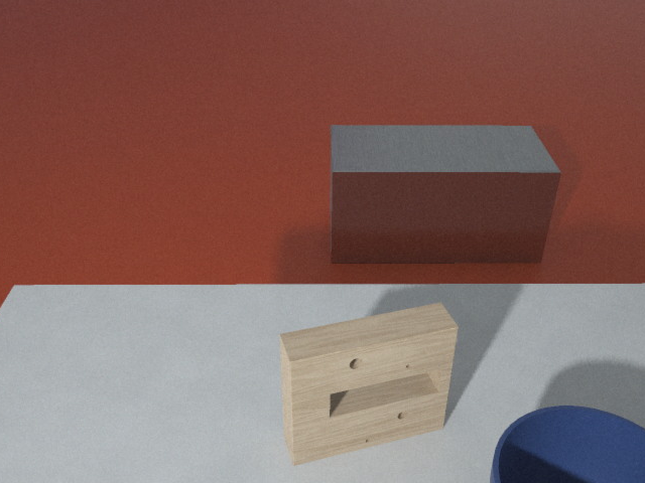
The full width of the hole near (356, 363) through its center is 11 mm.
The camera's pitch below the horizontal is 34°.
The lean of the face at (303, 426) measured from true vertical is 0°.
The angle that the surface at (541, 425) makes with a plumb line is 2°.
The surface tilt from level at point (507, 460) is 84°.
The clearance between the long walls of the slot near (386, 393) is 27 mm.
